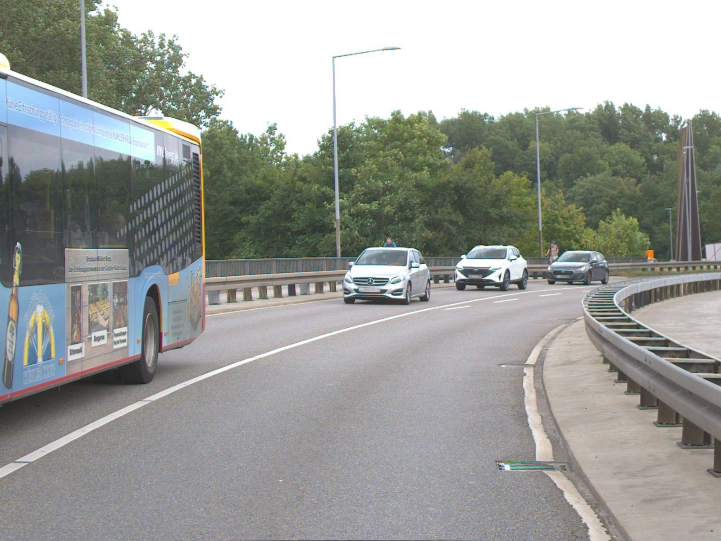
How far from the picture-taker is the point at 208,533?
323 inches

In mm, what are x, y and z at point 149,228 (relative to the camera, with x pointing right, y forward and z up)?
(-2283, 16677, 453)

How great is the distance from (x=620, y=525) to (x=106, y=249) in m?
9.27

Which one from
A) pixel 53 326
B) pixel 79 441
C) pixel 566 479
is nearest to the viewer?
pixel 566 479

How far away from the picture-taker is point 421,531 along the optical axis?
841 cm

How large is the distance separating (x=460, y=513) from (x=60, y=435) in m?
4.36

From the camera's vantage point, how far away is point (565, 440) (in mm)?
12405

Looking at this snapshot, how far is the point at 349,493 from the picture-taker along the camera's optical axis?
9.57m

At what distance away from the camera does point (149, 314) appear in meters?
16.0

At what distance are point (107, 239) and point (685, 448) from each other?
7985 mm

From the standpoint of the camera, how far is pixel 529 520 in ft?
29.0

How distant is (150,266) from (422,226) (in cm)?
6312

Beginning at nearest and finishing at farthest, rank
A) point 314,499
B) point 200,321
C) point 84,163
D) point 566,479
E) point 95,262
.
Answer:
point 314,499 → point 566,479 → point 95,262 → point 84,163 → point 200,321

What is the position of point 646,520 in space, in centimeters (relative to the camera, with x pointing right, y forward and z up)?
(155, 838, -135)

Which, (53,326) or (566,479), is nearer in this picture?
(566,479)

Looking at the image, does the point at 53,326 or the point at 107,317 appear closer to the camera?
the point at 53,326

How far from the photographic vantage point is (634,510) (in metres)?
8.76

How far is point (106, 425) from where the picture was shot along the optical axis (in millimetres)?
12870

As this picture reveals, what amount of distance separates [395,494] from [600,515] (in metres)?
1.43

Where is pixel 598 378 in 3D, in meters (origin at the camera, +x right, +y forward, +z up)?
(2.67, 17.41, -1.21)

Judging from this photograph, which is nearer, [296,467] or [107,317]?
[296,467]

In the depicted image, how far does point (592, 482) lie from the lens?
1017cm

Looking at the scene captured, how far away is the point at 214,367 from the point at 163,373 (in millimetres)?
2437
